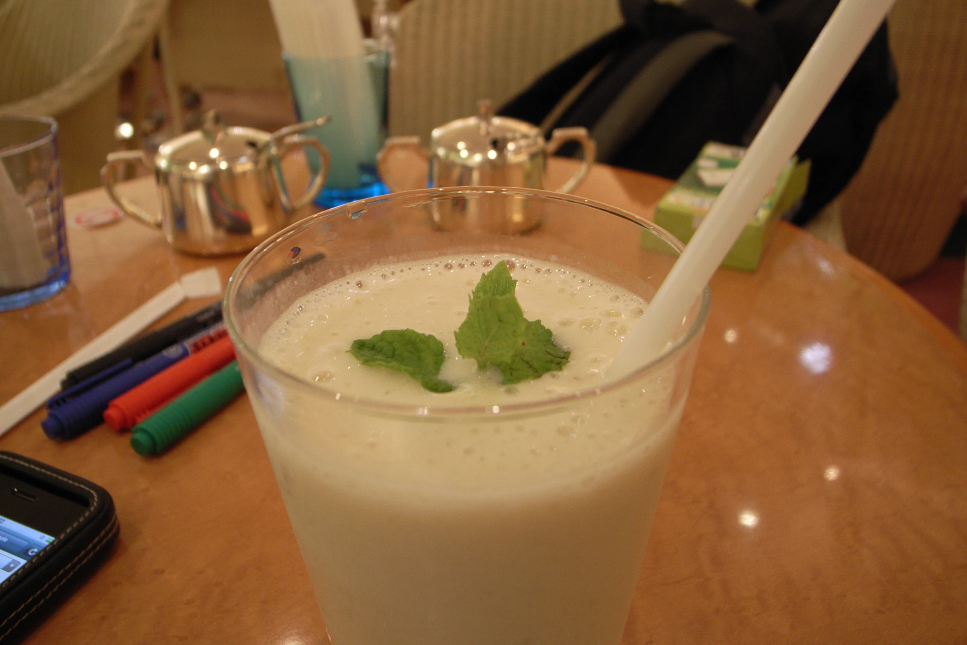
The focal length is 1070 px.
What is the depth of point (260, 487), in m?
0.421
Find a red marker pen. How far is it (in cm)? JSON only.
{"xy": [169, 383], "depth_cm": 45.4}
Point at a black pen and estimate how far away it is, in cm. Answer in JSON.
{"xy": [146, 344], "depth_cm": 47.6}
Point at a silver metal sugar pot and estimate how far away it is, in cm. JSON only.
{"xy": [222, 184], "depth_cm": 56.0}
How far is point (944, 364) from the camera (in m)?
0.476
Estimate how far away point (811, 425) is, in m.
0.445
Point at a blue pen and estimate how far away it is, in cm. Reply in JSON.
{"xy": [112, 387], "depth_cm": 45.0}
